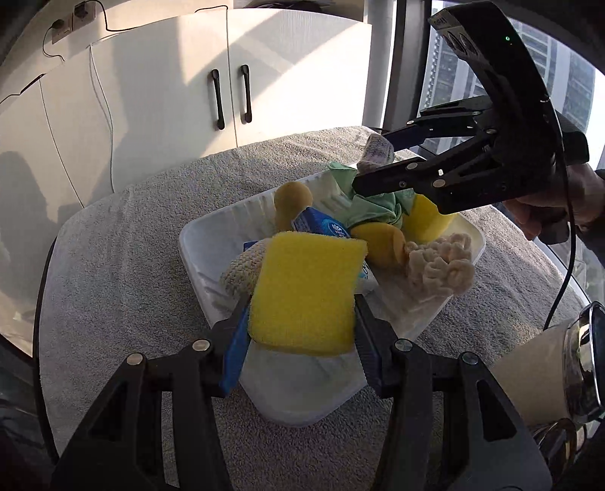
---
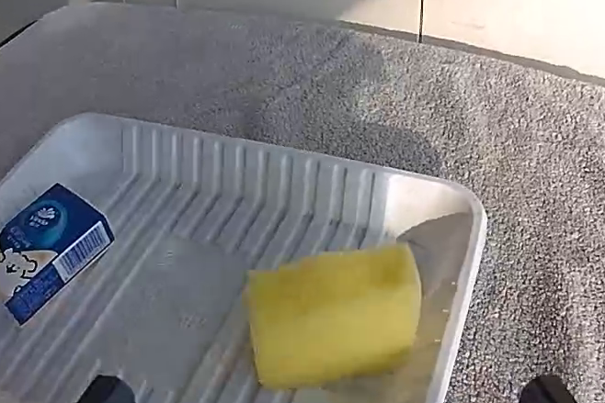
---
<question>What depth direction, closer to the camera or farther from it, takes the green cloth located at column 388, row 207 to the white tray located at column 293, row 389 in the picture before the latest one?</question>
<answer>Closer.</answer>
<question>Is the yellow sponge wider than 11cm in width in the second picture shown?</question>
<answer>No.</answer>
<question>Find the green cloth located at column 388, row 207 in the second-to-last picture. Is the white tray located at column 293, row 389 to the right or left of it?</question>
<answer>Left.</answer>
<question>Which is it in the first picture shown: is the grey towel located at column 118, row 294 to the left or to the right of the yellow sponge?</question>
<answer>Left.</answer>
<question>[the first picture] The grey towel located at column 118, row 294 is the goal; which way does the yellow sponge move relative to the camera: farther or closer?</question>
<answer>Farther.</answer>
